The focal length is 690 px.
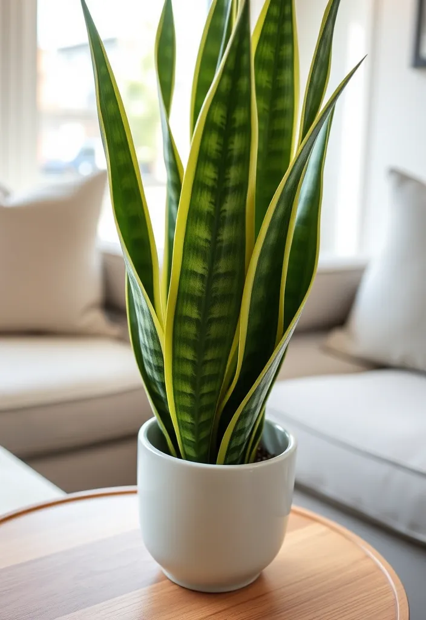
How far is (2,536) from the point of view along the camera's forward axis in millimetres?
768

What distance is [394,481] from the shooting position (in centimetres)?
126

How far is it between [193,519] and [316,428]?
2.69 feet

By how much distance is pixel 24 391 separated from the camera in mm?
1542

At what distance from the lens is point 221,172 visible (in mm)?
586

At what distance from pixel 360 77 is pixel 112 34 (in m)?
1.04

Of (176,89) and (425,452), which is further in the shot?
(176,89)

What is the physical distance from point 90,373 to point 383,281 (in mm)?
809

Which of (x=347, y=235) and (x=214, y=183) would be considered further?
(x=347, y=235)

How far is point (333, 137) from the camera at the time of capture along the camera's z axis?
119 inches

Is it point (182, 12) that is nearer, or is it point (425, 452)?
point (425, 452)

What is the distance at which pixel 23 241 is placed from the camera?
191 cm

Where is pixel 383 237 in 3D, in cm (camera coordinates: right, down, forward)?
(48, -20, 194)

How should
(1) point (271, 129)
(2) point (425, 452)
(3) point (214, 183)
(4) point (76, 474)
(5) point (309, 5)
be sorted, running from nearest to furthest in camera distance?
(3) point (214, 183)
(1) point (271, 129)
(2) point (425, 452)
(4) point (76, 474)
(5) point (309, 5)

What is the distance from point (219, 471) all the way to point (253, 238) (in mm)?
216

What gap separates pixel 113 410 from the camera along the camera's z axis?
5.43ft

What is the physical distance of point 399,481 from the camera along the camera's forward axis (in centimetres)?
125

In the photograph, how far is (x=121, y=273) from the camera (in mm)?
2090

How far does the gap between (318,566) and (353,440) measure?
2.04ft

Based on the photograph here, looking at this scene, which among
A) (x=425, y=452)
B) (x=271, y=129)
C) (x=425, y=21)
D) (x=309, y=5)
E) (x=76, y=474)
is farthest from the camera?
(x=309, y=5)

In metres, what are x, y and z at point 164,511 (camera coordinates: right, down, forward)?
(-0.05, 0.19, 0.65)

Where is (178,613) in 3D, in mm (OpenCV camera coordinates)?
(-33, 283, 646)

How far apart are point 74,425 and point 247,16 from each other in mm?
1228
